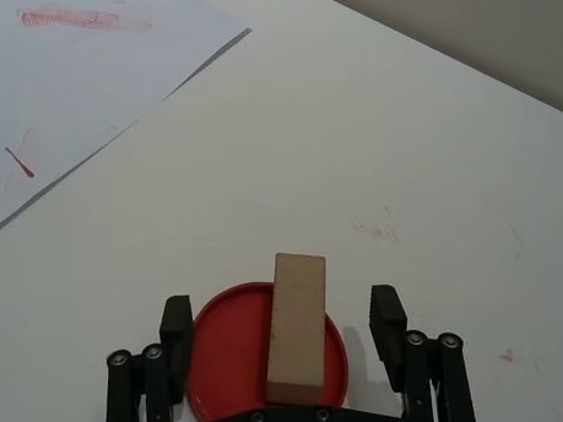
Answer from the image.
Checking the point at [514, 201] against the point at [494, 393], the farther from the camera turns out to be the point at [514, 201].
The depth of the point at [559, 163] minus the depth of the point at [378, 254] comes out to 3.0 inches.
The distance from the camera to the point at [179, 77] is 11.0 inches.
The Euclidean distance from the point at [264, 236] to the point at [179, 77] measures 4.4 inches.
